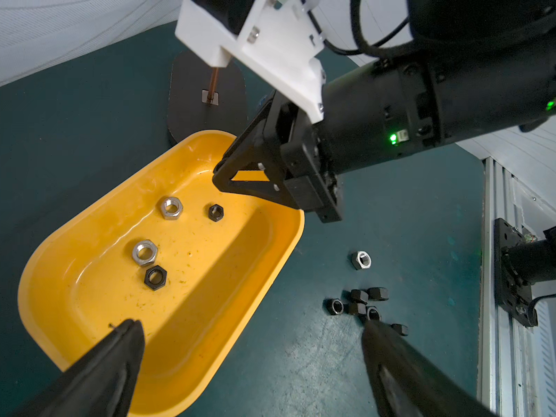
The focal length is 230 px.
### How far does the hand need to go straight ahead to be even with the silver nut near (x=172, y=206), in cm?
About 19 cm.

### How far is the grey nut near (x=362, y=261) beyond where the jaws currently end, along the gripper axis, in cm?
About 21 cm.

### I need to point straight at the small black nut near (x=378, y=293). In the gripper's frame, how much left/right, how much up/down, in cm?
Right 17 cm; down 15 cm.

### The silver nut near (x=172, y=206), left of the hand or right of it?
Left.

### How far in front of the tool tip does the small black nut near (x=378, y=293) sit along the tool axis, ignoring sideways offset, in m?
About 0.16 m.

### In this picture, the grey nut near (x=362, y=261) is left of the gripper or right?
Right.

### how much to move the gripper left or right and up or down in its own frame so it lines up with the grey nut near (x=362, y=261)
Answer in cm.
Right 16 cm; down 14 cm.

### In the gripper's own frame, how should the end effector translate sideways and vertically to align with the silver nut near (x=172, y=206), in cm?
Left 10 cm; down 4 cm.

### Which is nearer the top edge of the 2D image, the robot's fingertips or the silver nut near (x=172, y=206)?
The silver nut near (x=172, y=206).

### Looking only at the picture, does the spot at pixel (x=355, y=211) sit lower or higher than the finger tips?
Higher.

